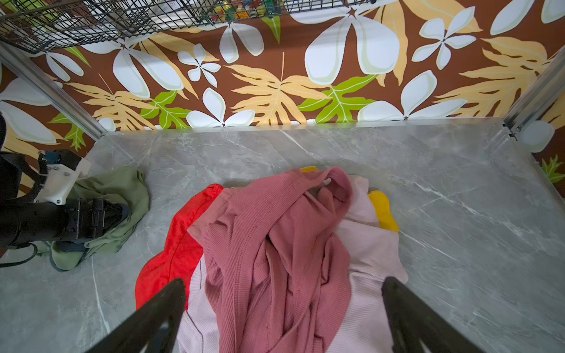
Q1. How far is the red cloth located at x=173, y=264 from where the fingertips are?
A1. 0.286 metres

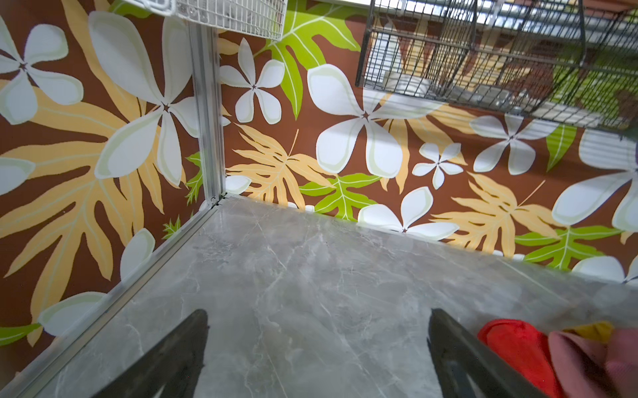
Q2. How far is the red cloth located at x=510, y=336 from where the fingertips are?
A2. 0.327 metres

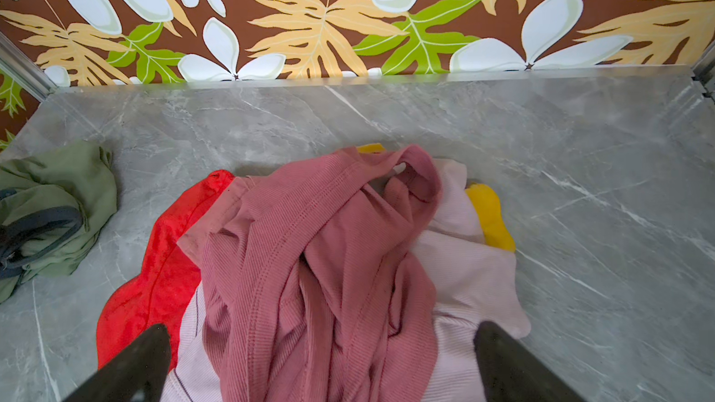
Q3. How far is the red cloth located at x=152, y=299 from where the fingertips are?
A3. 0.278 metres

